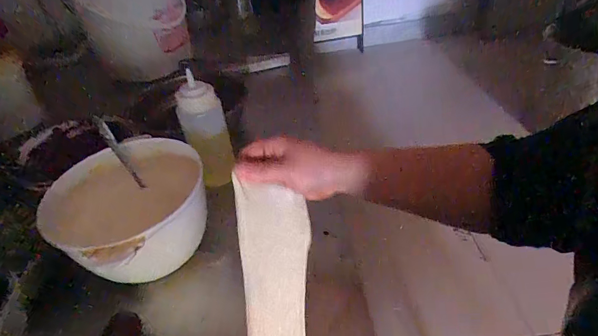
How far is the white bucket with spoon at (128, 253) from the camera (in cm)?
46.2
